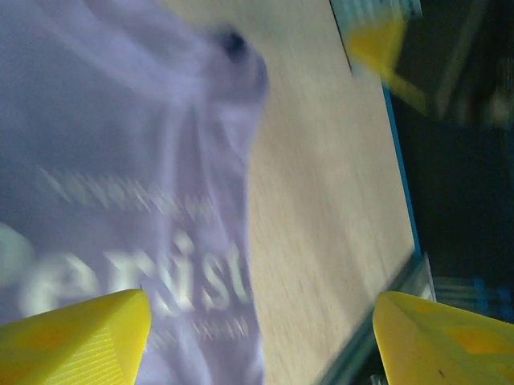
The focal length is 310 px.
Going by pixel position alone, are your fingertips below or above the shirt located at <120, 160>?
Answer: below
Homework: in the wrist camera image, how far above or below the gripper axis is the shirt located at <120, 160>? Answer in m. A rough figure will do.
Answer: 0.01 m up
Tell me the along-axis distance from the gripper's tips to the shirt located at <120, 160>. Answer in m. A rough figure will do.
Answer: about 0.09 m
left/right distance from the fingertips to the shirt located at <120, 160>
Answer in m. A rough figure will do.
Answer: 0.08 m to the left
